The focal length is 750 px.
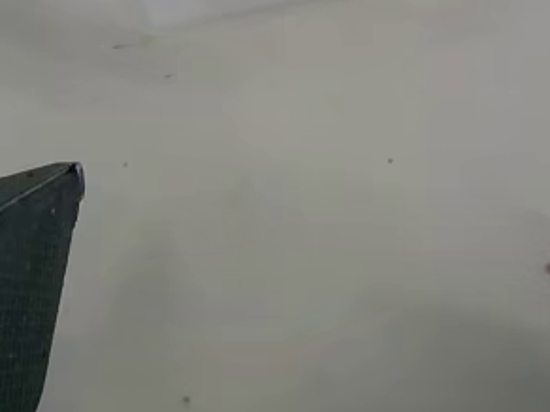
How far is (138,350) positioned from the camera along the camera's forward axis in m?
0.11

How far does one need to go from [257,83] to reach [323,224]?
4.5 centimetres

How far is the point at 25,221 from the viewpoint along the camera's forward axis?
82mm

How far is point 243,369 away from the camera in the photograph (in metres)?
0.11

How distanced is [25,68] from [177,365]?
8.8cm

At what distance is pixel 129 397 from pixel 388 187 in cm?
5.9

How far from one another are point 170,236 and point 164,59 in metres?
0.06

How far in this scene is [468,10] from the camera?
178 mm

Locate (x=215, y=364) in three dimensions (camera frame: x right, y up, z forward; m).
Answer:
(-0.009, -0.023, 0.111)

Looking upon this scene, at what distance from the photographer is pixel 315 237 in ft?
0.42

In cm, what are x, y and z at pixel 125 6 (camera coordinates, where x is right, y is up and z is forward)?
(-3.8, 5.0, 18.3)

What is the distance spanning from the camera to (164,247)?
0.413 feet

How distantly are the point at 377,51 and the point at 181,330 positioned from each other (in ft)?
0.27

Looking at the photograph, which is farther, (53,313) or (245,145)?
(245,145)

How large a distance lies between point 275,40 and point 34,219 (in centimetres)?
9.9

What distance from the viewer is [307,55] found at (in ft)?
0.55

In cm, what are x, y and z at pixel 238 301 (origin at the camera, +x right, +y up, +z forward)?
(-0.6, -1.5, 11.9)

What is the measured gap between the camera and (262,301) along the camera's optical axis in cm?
11.9

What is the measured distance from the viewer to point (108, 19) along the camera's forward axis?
0.588 feet
